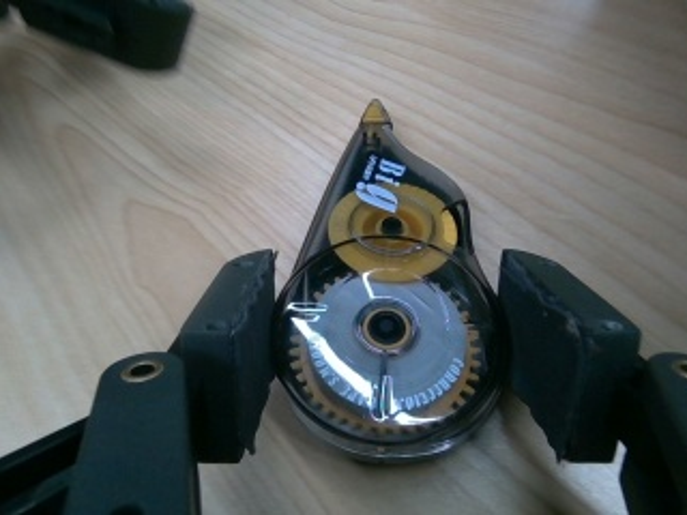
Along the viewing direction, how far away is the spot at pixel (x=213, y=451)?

72 mm

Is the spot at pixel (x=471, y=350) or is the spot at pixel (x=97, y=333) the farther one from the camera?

the spot at pixel (x=97, y=333)

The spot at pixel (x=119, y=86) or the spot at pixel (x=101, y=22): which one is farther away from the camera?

the spot at pixel (x=119, y=86)

